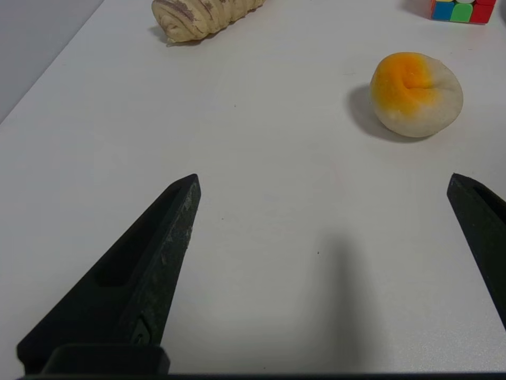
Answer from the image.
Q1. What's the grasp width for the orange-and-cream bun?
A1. 6.3 cm

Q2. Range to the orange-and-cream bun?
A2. 22.0 cm

